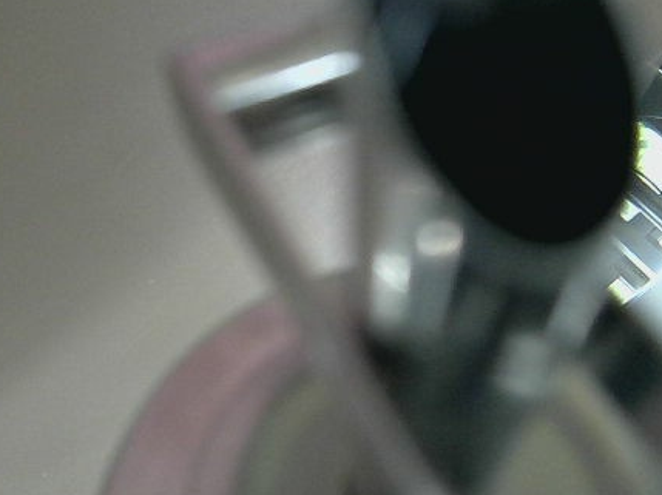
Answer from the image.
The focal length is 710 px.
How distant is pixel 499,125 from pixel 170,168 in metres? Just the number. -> 0.181
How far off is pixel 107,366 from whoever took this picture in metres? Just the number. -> 0.459
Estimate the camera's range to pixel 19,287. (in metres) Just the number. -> 0.327
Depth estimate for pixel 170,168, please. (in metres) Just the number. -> 0.340
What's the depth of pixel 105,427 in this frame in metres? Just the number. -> 0.543
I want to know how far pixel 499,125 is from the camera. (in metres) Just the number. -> 0.208
